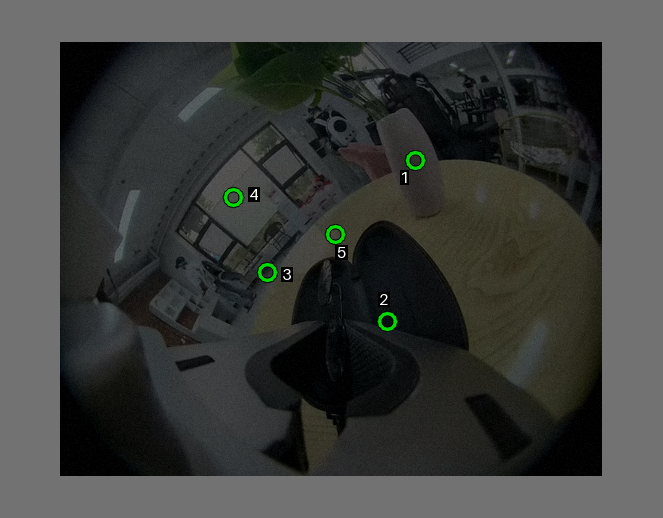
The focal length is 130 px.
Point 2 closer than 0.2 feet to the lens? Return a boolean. False
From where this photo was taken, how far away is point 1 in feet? Approx. 0.3 feet
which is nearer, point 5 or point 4 Point 5
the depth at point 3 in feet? Approx. 9.2 feet
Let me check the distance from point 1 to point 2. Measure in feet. Approx. 0.5 feet
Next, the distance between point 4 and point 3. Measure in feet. Approx. 6.4 feet
